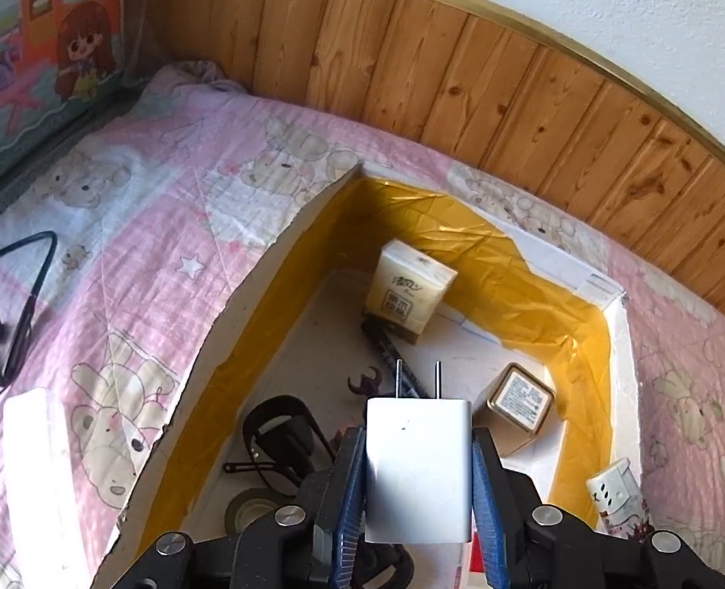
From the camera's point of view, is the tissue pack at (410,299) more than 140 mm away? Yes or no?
yes
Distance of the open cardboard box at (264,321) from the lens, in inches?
9.4 in.
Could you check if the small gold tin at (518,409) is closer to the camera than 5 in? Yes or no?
no
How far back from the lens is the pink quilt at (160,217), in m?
Estimated at 0.366 m.
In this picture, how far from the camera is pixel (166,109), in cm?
Its depth is about 48.7 cm.
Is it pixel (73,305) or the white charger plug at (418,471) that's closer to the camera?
The white charger plug at (418,471) is closest.
